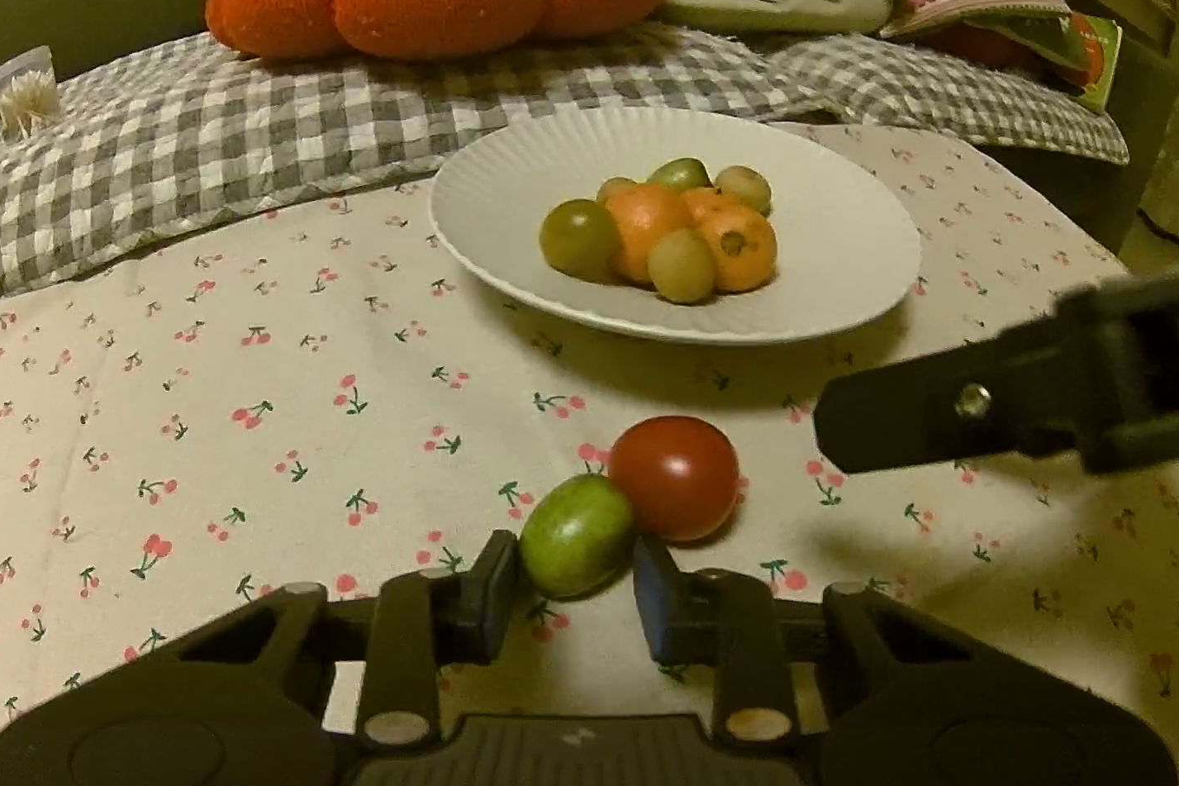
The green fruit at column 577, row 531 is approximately 3 centimetres in width.
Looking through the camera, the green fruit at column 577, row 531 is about 14 centimetres away.
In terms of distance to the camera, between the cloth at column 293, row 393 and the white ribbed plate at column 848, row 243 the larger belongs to the white ribbed plate.
